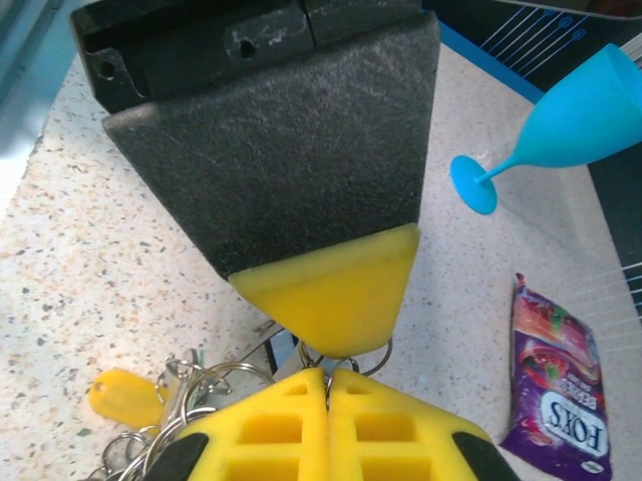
Question: distance from camera to the spot at pixel <548, 232>?
Answer: 19.5 inches.

Question: Work out how far the spot at pixel <492, 33> is from the camera's viewpoint.
Answer: 24.1 inches.

Question: Tell me which of the spot at pixel <287, 129> and the spot at pixel <0, 265> sits nearer to the lens.
Answer: The spot at pixel <287, 129>.

Question: How far is the spot at pixel <23, 442> from me, looking through this camera?
Answer: 6.7 inches.

Question: The spot at pixel <111, 432> vs the spot at pixel <361, 202>: is the first one farther from the camera?
Answer: Yes.

Question: Tell me how far it is between the spot at pixel <548, 232> and the spot at pixel <111, 432>.
Answer: 20.0 inches.

Question: Now find how far the spot at pixel <23, 442> is from the spot at pixel <492, 33>.
Answer: 28.6 inches.

